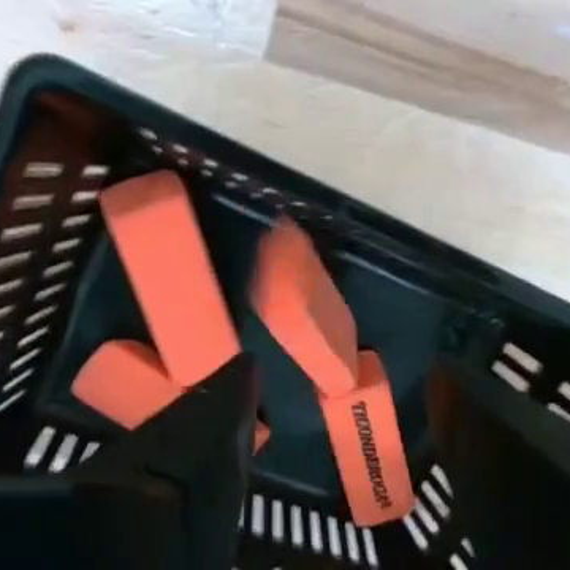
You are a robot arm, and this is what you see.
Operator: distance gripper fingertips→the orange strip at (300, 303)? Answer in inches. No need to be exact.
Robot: About 1 inch
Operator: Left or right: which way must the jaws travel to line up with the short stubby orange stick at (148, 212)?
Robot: Left
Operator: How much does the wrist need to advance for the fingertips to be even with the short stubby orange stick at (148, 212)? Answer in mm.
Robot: About 34 millimeters
